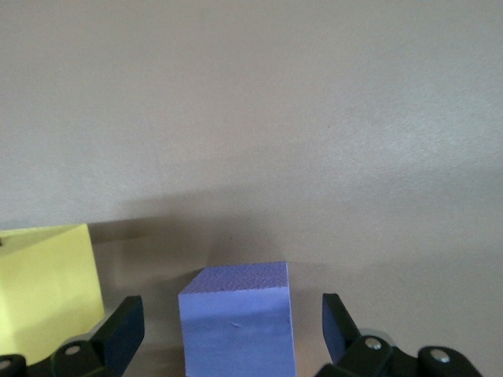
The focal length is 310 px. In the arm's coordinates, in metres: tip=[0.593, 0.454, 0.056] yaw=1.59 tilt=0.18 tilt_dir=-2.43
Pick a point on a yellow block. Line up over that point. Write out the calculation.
Yellow block: at (51, 301)
Going straight down, the gripper lands at: (233, 300)
Offset right in the picture ≈ -0.084 m
Offset up in the picture ≈ 0.007 m
Picture right, in the arm's axes = (cos(yaw), sin(yaw)) = (cos(1.59), sin(1.59)) = (-0.019, 1.000)
Picture up, in the arm's axes = (-sin(yaw), cos(yaw)) = (-1.000, -0.019)
Move = offset right × picture right + offset up × picture up = -0.084 × (-0.019, 1.000) + 0.007 × (-1.000, -0.019) = (-0.005, -0.084) m
New position = tip + move = (0.593, 0.454) + (-0.005, -0.084) = (0.588, 0.370) m
Length of the move = √((-0.005)² + (-0.084)²) = 0.084 m
Lined up before the move (within 0.02 m)? 0.084 ≥ 0.02, so no
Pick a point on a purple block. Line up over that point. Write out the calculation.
Purple block: at (234, 306)
Going straight down, the gripper lands at: (233, 300)
Offset right in the picture ≈ 0.004 m
Offset up in the picture ≈ 0.002 m
Picture right, in the arm's axes = (cos(yaw), sin(yaw)) = (cos(1.59), sin(1.59)) = (-0.019, 1.000)
Picture up, in the arm's axes = (-sin(yaw), cos(yaw)) = (-1.000, -0.019)
Move = offset right × picture right + offset up × picture up = 0.004 × (-0.019, 1.000) + 0.002 × (-1.000, -0.019) = (-0.002, 0.004) m
New position = tip + move = (0.593, 0.454) + (-0.002, 0.004) = (0.591, 0.458) m
Length of the move = √((-0.002)² + 0.004²) = 0.004 m
Lined up before the move (within 0.02 m)? 0.004 < 0.02, so yes
